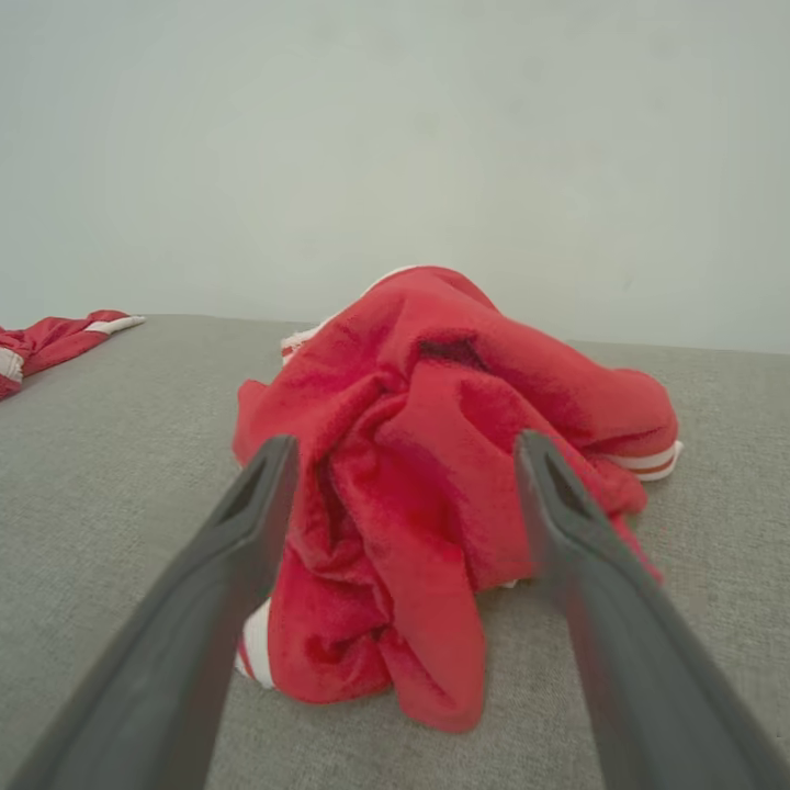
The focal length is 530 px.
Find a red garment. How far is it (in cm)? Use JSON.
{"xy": [408, 391], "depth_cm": 16.6}
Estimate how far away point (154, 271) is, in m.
0.744
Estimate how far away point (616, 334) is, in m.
0.535
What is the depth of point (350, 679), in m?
0.164
